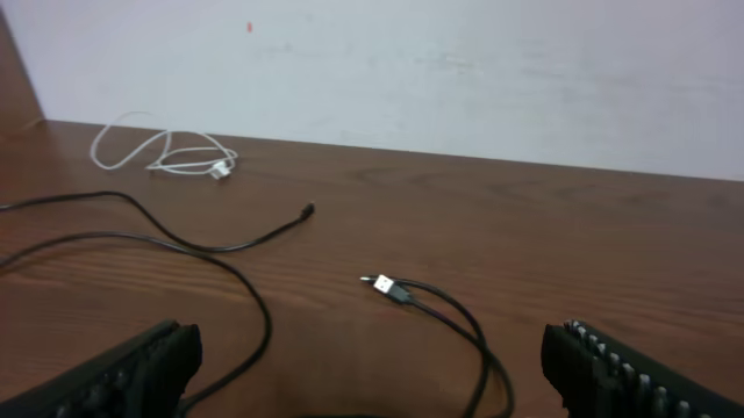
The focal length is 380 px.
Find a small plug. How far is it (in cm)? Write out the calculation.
Position in the image: (384, 283)
Opposite edges: (370, 275), (409, 301)
Apparent span = sqrt((409 - 370)**2 + (301 - 275)**2) = 47 px
Real span ~ 4.4 cm
Depth = focal length * real span / apparent span = 380 * 4.4 / 47 = 35.6 cm
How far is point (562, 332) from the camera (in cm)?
9.5
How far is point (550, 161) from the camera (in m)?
0.616
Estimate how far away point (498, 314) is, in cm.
32.9
